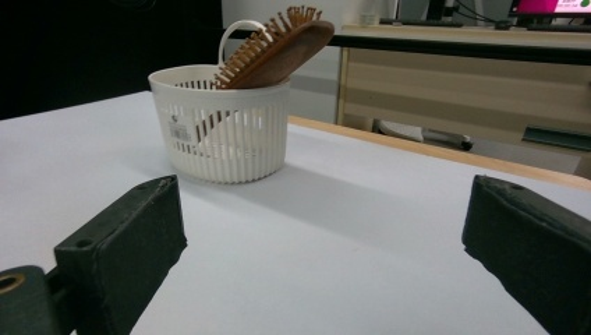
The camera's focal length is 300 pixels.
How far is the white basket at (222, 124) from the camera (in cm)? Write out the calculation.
True span ≈ 13.0 cm
Opposite edges: (160, 124), (286, 124)
Apparent span = 286 - 160 = 126 px
Depth = focal length × true span / apparent span = 300 × 13.0 / 126 = 31.0 cm
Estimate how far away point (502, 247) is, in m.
0.077
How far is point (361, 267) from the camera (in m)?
0.218
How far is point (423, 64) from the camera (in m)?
1.292
